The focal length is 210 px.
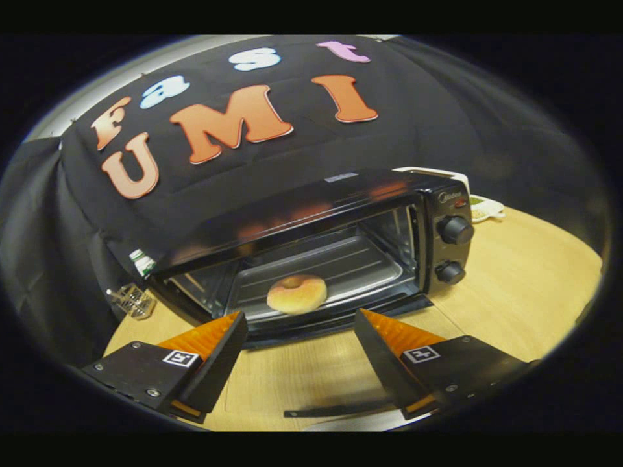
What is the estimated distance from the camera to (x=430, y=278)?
0.724 ft

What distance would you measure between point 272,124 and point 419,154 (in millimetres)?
654

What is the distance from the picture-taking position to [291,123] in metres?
0.731

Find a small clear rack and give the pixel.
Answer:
(133, 301)

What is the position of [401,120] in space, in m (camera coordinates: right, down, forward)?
(0.403, -0.575, 0.748)

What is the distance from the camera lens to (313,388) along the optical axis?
18.1cm

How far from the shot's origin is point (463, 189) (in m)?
0.185

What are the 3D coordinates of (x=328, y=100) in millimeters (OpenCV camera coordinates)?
(79, -620, 701)

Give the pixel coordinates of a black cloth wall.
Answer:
(463,129)

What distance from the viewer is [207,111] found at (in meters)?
0.661

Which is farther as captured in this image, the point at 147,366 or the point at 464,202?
the point at 464,202

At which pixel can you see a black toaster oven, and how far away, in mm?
(332, 246), 382 mm

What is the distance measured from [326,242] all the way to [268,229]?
0.212 meters

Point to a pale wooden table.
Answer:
(514, 292)

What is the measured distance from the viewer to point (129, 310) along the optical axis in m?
0.415

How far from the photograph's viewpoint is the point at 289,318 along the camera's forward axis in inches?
9.52

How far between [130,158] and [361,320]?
3.792 ft

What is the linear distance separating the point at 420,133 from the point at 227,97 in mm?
855

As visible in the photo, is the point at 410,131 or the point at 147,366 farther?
the point at 410,131

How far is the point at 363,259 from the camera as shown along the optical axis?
0.308m
